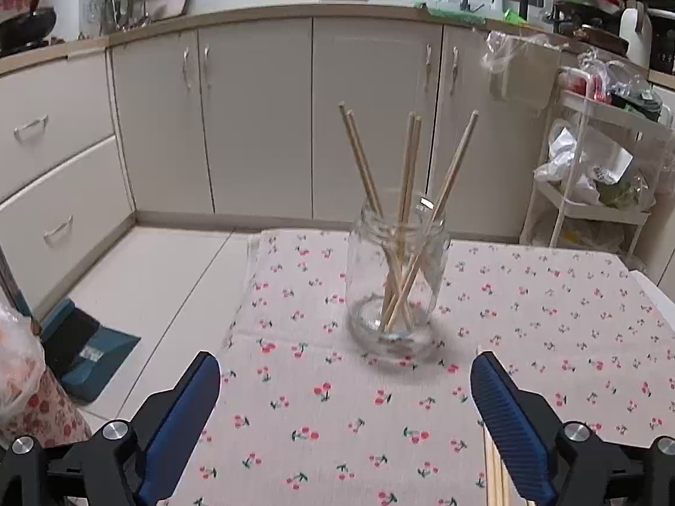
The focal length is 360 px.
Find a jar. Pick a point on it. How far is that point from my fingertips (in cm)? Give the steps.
Where the fingertips would meet: at (342, 353), depth ≈ 13.1 cm
Jar: at (383, 244), depth ≈ 27.9 cm
Forward = object depth − fingertip depth = 27.9 − 13.1 = 14.8 cm
Right of the fingertips ≈ 3.1 cm
Down from the fingertips ≈ -4.6 cm
Straight-line distance = √(forward² + right² + down²) = √(14.8² + 3.1² + (-4.6)²) = 15.8 cm
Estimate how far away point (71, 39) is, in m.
1.144
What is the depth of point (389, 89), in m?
0.978
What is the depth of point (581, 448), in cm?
6.0
